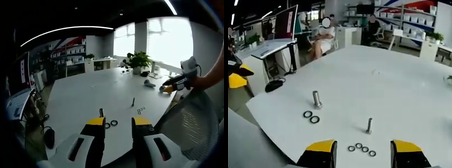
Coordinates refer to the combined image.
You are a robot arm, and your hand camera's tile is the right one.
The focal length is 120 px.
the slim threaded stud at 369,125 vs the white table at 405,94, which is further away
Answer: white table
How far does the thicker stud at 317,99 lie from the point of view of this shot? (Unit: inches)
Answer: 15.7
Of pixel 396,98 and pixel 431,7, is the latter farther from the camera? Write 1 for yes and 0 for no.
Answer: 1
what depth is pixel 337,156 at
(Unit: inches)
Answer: 10.0
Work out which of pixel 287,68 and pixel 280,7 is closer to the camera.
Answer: pixel 287,68
